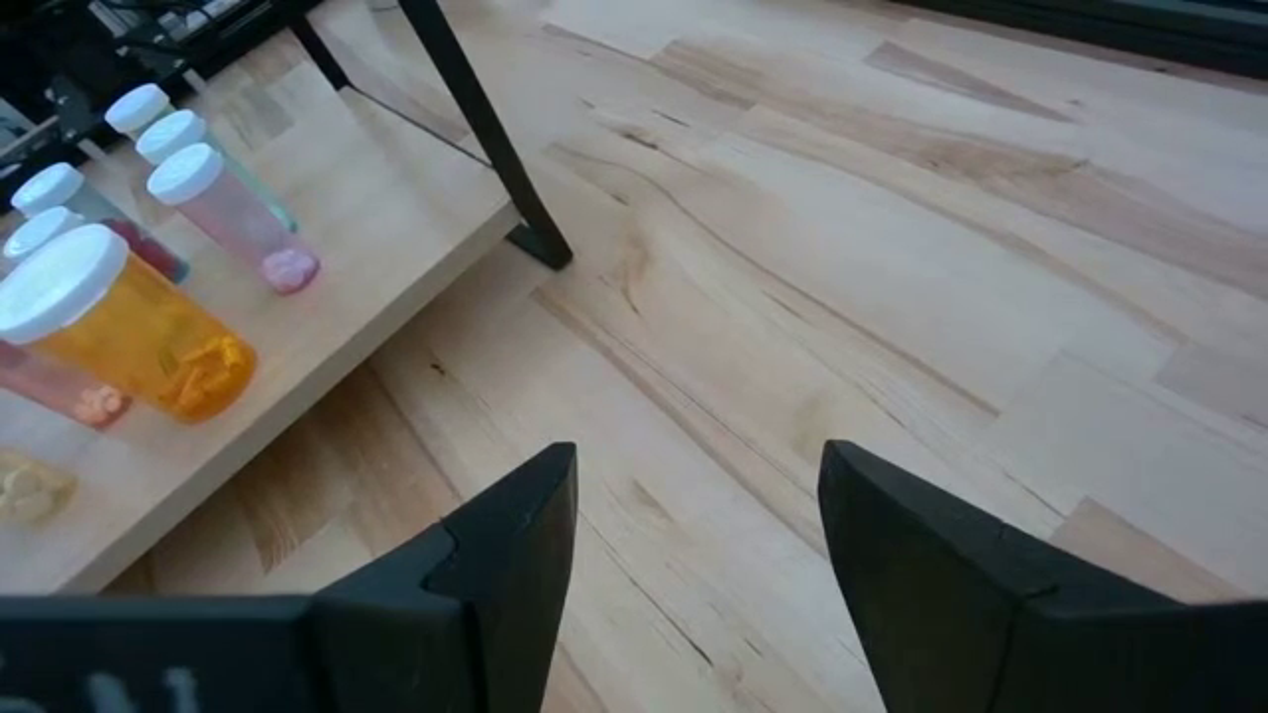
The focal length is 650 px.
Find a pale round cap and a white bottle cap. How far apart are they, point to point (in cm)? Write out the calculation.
Pale round cap: pixel (179, 129), depth ≈ 25.8 cm
White bottle cap: pixel (187, 175), depth ≈ 23.6 cm
Difference in the image plane ≈ 3.1 cm
Depth difference = 25.8 - 23.6 = 2.2 cm
Total distance = √(difference in the image plane² + depth difference²) = √(3.1² + 2.2²) = 3.8 cm
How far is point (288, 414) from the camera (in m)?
0.250
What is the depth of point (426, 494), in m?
0.249
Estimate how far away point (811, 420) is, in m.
0.219
